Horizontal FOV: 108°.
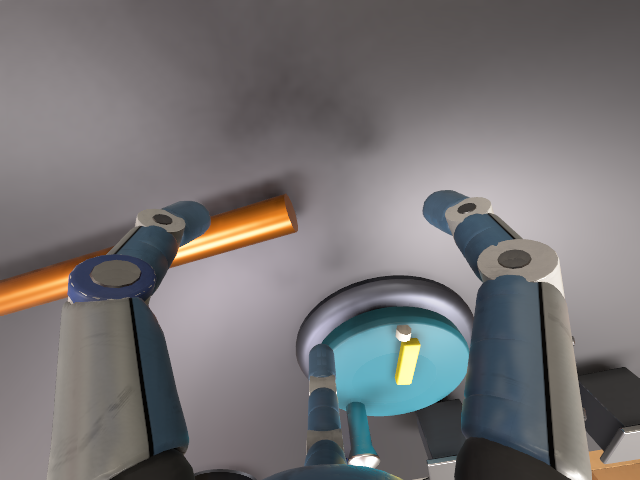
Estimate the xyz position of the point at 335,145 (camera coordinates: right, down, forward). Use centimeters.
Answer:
(1.0, -6.4, 15.6)

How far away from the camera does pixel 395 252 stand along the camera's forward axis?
0.649 ft

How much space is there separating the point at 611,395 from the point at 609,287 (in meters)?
0.150

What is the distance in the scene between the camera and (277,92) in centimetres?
14.1

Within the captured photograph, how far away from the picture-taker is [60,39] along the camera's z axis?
0.415 ft

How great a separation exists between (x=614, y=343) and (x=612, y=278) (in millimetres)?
111

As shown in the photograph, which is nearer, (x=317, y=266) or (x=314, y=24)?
(x=314, y=24)

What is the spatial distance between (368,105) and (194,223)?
0.123 metres

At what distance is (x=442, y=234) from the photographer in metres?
0.191

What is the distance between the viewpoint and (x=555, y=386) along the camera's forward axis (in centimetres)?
4.3

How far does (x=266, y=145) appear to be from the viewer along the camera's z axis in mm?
155

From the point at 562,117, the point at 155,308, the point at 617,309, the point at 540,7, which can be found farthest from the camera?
the point at 617,309

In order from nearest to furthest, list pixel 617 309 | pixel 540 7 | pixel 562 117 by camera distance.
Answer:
1. pixel 540 7
2. pixel 562 117
3. pixel 617 309

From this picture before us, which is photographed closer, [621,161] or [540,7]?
[540,7]

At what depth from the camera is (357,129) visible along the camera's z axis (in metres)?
0.152

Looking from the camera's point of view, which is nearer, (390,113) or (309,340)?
(390,113)

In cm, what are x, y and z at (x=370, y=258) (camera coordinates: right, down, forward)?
(4.3, 1.6, 20.0)

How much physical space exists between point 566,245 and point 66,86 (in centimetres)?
37.8

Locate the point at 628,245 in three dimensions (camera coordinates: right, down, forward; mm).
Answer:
(269, 5, 203)

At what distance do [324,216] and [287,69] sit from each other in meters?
0.095

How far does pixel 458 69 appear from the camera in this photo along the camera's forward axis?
13.9 centimetres

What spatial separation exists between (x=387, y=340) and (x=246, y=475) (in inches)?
16.18

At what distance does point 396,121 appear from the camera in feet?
0.495
